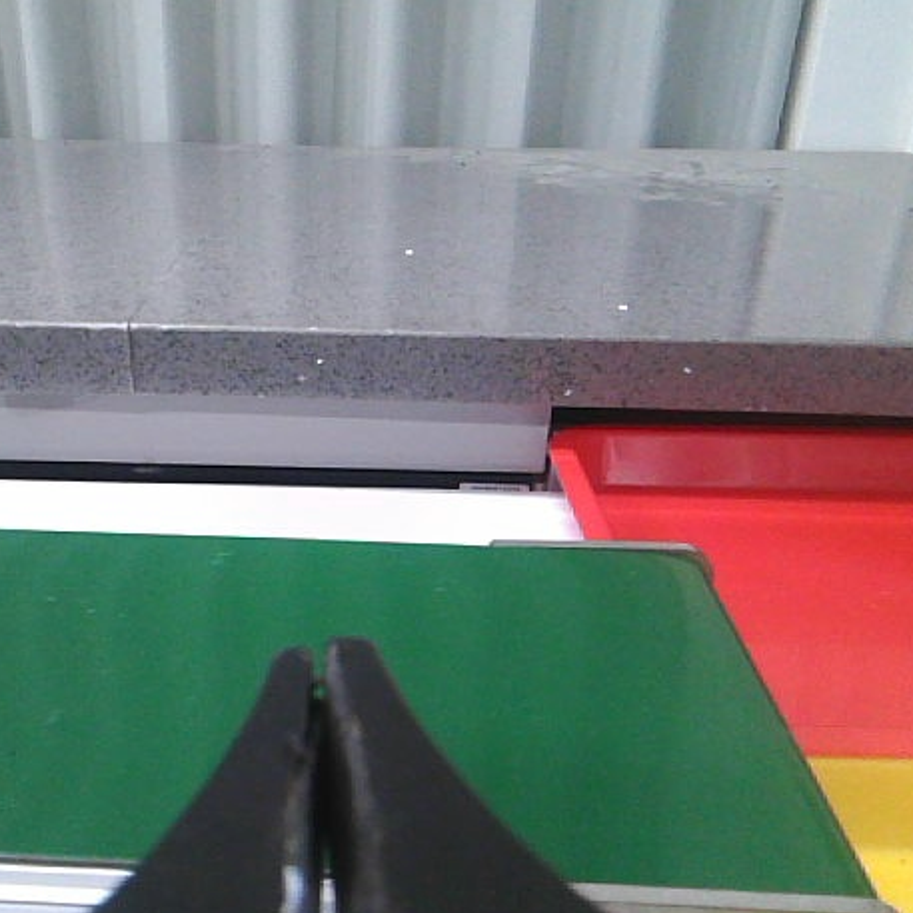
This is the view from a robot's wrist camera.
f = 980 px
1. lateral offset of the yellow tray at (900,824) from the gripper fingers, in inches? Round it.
7 in right
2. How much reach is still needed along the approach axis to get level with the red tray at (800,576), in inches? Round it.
approximately 13 in
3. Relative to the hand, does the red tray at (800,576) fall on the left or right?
right
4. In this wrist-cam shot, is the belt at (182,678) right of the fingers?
no
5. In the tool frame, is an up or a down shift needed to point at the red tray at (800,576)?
down
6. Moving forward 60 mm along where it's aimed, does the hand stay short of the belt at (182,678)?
yes
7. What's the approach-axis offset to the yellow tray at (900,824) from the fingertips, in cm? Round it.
approximately 16 cm
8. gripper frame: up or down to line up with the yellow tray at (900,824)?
down
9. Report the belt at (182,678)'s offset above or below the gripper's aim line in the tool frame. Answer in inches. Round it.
4 in down
